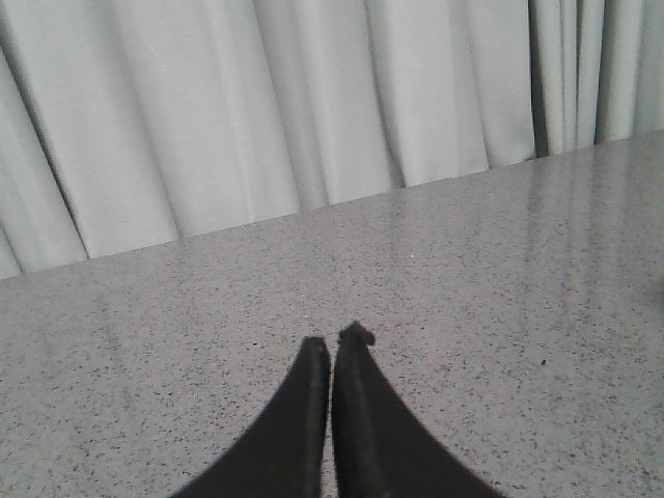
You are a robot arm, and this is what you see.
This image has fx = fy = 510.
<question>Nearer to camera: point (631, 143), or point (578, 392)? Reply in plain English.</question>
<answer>Point (578, 392), I think.</answer>
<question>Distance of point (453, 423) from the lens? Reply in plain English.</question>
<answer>Estimated at 31.1 centimeters.</answer>
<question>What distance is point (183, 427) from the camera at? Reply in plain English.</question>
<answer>33.7 centimeters, roughly.</answer>
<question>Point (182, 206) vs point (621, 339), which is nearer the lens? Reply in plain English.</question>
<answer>It looks like point (621, 339) is nearer.</answer>
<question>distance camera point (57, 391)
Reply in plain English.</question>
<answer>Looks like 38.8 centimeters.</answer>
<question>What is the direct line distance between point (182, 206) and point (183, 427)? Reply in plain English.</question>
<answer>approx 35.0 centimeters</answer>
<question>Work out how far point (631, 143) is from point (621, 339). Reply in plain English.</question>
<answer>Around 49.8 centimeters.</answer>
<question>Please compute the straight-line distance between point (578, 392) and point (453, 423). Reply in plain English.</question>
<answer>Close to 8.3 centimeters.</answer>
